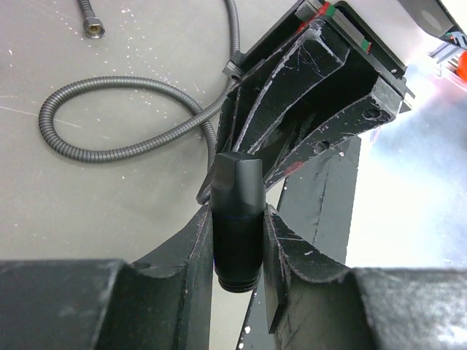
Let's figure out how wide the end nut at (93, 25) is. No need to be exact.
=> 0.02 m.
The black fitting at (237, 186) is how far from the end nut at (93, 25)? No need to be exact.
=> 0.37 m.
From this vantage point, how far off is the black fitting at (237, 186)? No need to be exact.
=> 0.12 m.
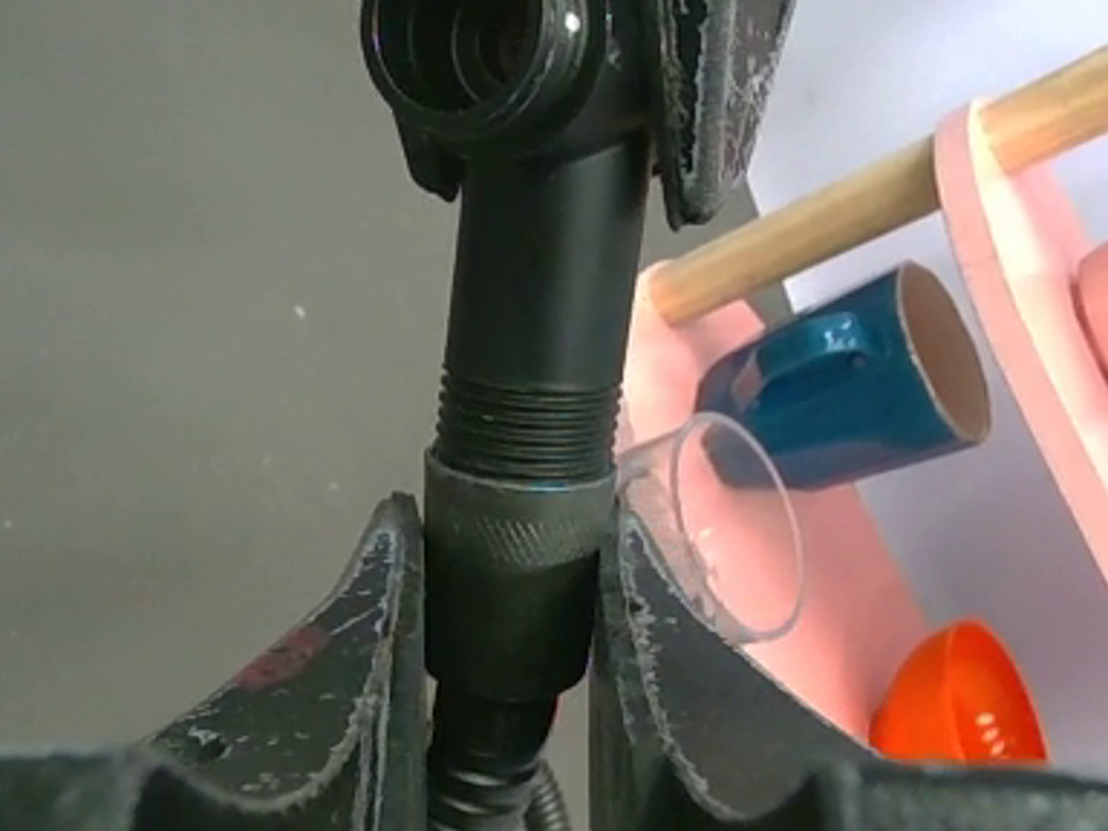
From this vantage point, how far off is the threaded black stem at (500, 431)? No need to be exact.
=> 0.12 m.
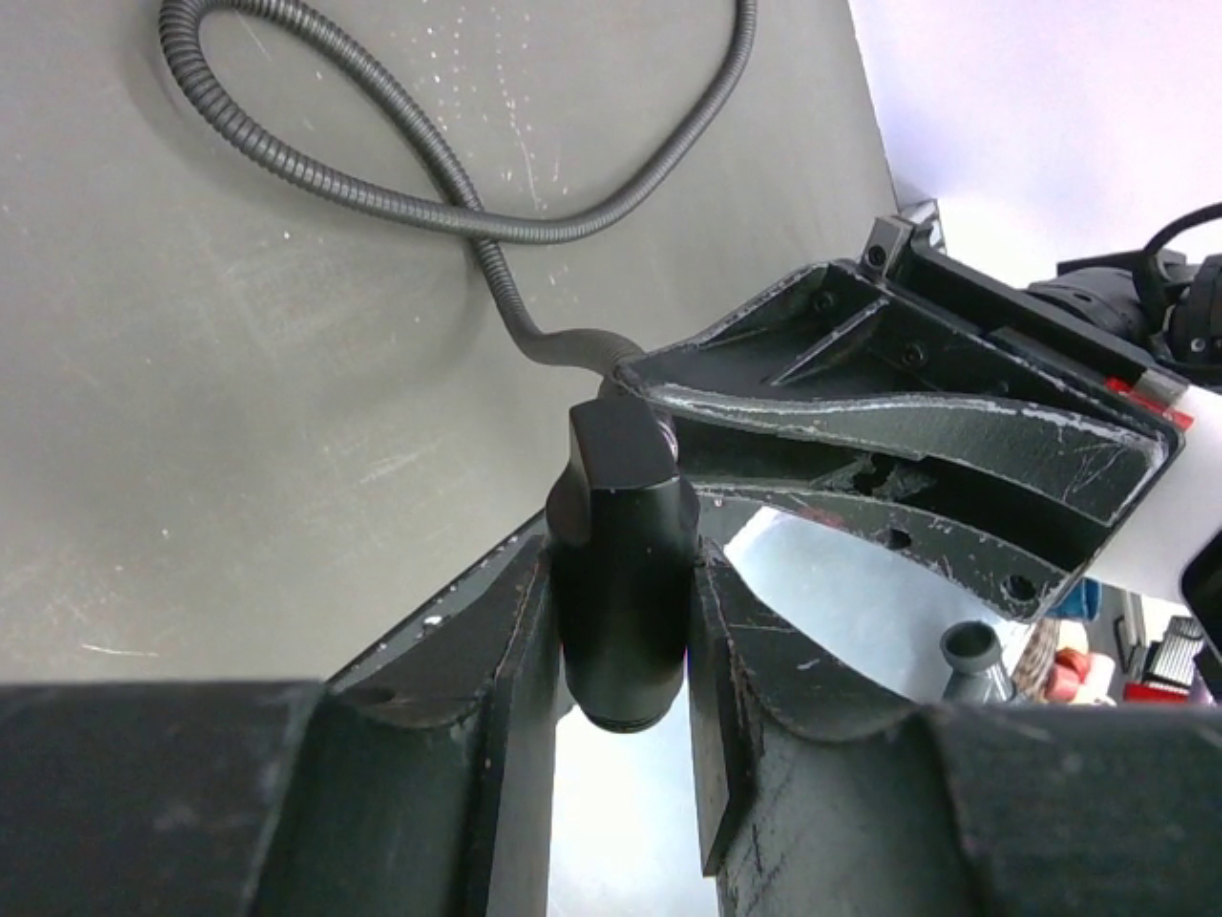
From this vantage point, how far off is the thin black ribbed flexible hose at (587, 348)? No need to be exact.
=> 0.23 m.
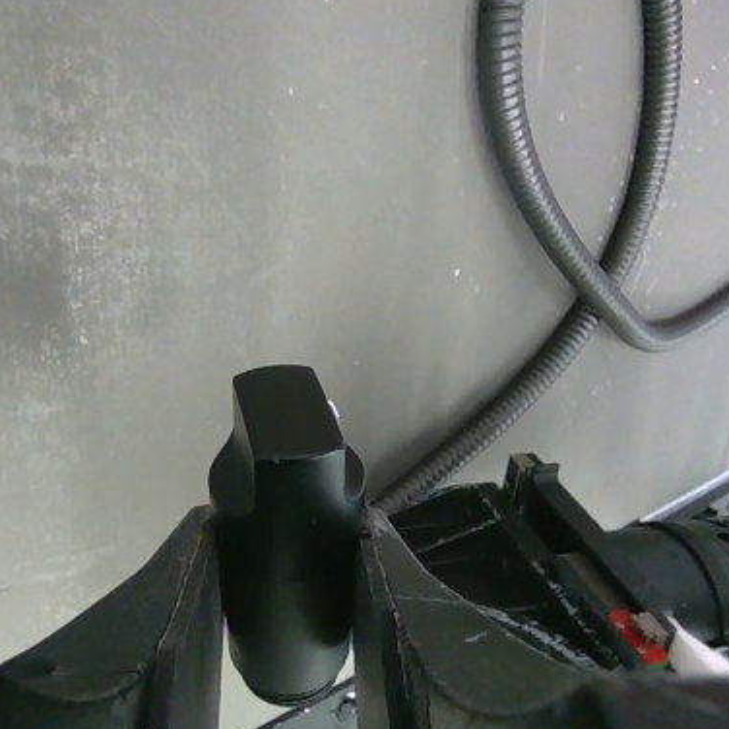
From this vantage point, how far off is the stubby black fitting at (285, 475)? No need to be exact.
=> 0.11 m.
